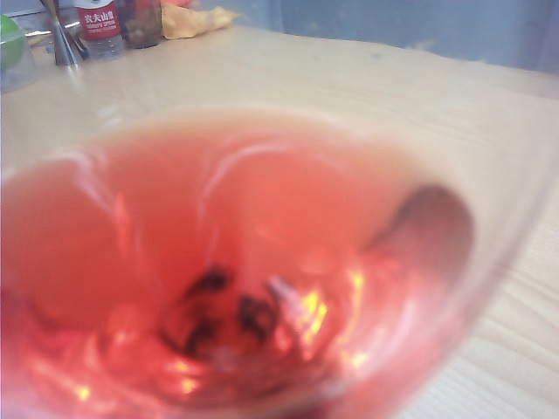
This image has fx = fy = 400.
farther from viewpoint the surface at (325, 296) vs the labelled bottle located at (98, 26):
labelled bottle located at (98, 26)
farther from viewpoint the surface at (107, 253) vs the surface at (181, 323):
surface at (107, 253)
farther from viewpoint the surface at (73, 354) vs the surface at (320, 82):
surface at (320, 82)
farther from viewpoint the surface at (349, 328) vs the surface at (406, 254):
surface at (406, 254)
